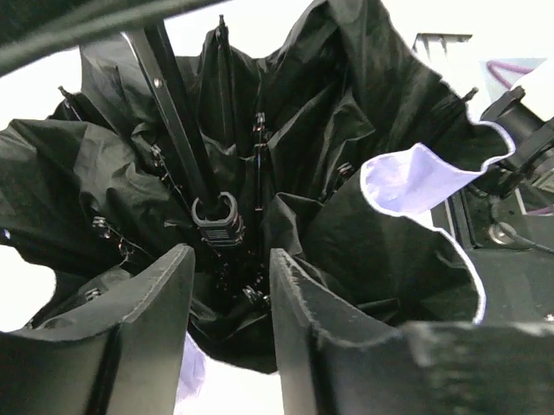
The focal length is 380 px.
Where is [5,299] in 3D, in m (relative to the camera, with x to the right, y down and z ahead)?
(-0.333, 0.113, 0.426)

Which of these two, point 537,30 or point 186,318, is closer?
point 186,318

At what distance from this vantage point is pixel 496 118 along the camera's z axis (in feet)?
1.304

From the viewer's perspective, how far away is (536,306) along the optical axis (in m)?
0.448

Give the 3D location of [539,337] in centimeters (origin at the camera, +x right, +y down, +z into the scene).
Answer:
(2.3, 1.1, 3.4)

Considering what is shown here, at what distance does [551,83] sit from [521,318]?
25.1 centimetres

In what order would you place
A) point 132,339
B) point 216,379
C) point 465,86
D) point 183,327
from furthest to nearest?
point 465,86
point 216,379
point 183,327
point 132,339

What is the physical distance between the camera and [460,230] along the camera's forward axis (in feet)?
1.617

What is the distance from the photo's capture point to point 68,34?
0.058 metres

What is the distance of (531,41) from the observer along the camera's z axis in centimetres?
68.4

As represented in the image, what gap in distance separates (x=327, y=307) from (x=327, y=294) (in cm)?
1.0

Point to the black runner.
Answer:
(217, 216)

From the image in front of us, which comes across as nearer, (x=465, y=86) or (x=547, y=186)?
(x=547, y=186)

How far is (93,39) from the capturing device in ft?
0.203

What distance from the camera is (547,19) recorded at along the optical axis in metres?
0.663

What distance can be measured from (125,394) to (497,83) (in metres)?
0.722

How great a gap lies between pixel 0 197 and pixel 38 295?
1.025 feet

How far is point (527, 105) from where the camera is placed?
0.402 meters
